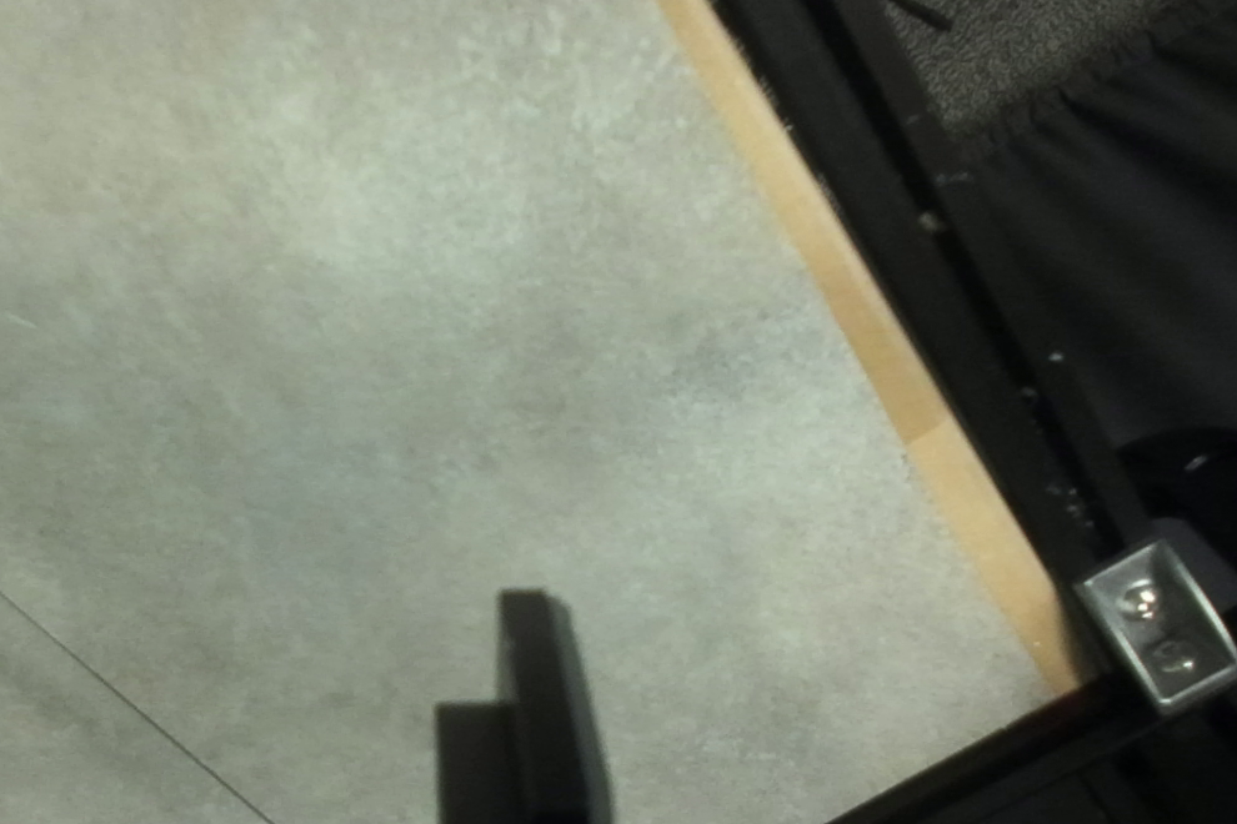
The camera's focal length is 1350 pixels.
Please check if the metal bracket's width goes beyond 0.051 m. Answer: nope
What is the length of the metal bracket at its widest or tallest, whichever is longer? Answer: 0.034 m
